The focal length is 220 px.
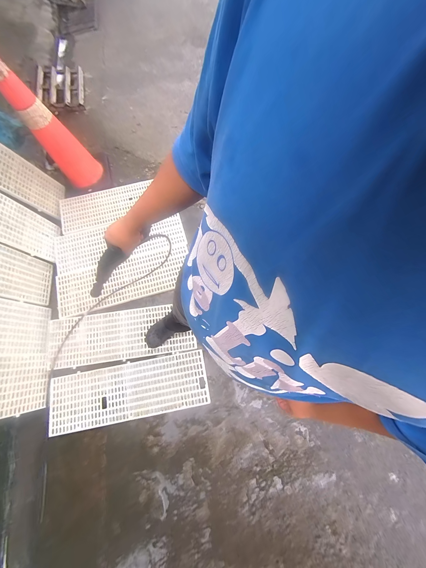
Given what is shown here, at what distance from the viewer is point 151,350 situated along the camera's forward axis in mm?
1346

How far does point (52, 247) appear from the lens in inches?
61.25

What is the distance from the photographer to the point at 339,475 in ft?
3.844

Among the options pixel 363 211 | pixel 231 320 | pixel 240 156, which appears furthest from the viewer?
pixel 231 320

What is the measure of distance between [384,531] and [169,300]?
1706 millimetres

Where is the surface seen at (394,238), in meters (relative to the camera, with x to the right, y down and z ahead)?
(0.100, -0.025, 0.118)

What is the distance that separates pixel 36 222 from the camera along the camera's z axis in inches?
58.13

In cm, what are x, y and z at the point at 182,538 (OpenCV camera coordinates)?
(-15.1, 127.3, 108.1)

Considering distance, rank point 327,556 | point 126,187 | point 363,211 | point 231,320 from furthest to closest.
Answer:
point 126,187, point 327,556, point 231,320, point 363,211

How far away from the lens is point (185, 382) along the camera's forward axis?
4.206 feet

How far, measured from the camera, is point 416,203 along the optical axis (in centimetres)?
10.5

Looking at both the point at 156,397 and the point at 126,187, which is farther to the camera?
the point at 126,187

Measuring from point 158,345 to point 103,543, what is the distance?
38.92 inches

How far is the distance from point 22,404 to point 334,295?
164.4 cm

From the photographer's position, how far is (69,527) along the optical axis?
1.131 meters

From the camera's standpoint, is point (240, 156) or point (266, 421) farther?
point (266, 421)

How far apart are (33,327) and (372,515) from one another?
2.182m

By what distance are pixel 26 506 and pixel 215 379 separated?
1.211m

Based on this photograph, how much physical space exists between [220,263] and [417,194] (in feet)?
0.542

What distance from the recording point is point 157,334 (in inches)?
50.67

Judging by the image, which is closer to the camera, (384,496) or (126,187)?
(384,496)

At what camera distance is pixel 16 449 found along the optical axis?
4.056 feet

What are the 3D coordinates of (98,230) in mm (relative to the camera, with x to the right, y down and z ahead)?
(-875, -407, 1645)
